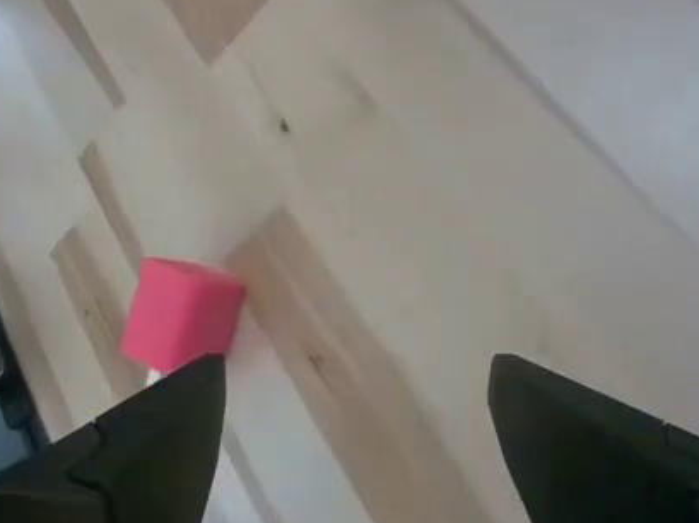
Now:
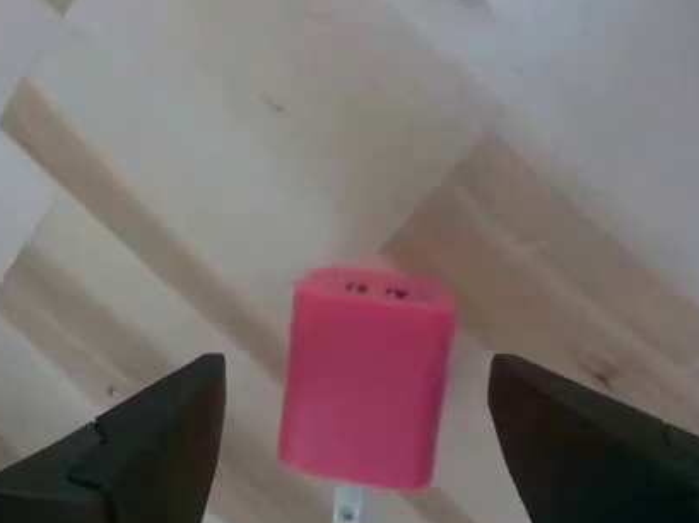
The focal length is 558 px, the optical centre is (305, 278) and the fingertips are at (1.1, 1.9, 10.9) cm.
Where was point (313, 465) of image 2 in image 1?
[136, 353]
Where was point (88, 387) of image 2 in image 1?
[78, 309]
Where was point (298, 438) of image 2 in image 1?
[129, 338]
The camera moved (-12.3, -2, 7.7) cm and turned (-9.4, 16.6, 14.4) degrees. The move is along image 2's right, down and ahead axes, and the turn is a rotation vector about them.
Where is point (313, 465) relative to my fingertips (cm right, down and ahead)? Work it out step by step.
In image 1: (136, 353)
Lens distortion: small
Corrected for the turn = (136, 353) rotated by (9.4, -16.6, -14.4) degrees = (-41, 332)
Parallax in x = -41 - 313 = -354 px
Pixels from centre = -41 - 305 = -346 px
Depth = (focal length · move right - pixels from centre · move ahead) / parallax = (558 · (-12.3) - (-346) · 7.7) / (-354) = (-6863.4 - (-2664.2)) / (-354) = -4199.2 / (-354) = 11.9 cm
Right of the camera = (x - centre x) · depth / focal length = (313 - 305) · 11.9 / 558 = 0.2 cm
Down from the camera = (y - centre y) · depth / focal length = (465 - 278) · 11.9 / 558 = 4.0 cm
From the fingertips = (right, down, depth) - fingertips = (0.2, 4.0, 11.9) - (1.1, 1.9, 10.9) = (-0.9, 2.1, 1.0) cm
Is that point where the fingertips would close? no
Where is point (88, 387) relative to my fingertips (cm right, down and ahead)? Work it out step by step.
In image 1: (78, 309)
Lens distortion: small
Corrected for the turn = (78, 309) rotated by (9.4, -16.6, -14.4) degrees = (-133, 303)
Parallax in x = -133 - 88 = -221 px
Pixels from centre = -133 - 305 = -438 px
Depth = (focal length · move right - pixels from centre · move ahead) / parallax = (558 · (-12.3) - (-438) · 7.7) / (-221) = (-6863.4 - (-3372.6)) / (-221) = -3490.8 / (-221) = 15.8 cm
Right of the camera = (x - centre x) · depth / focal length = (88 - 305) · 15.8 / 558 = -6.1 cm
Down from the camera = (y - centre y) · depth / focal length = (387 - 278) · 15.8 / 558 = 3.1 cm
From the fingertips = (right, down, depth) - fingertips = (-6.1, 3.1, 15.8) - (1.1, 1.9, 10.9) = (-7.2, 1.2, 4.9) cm
Is that point where the fingertips would close? no
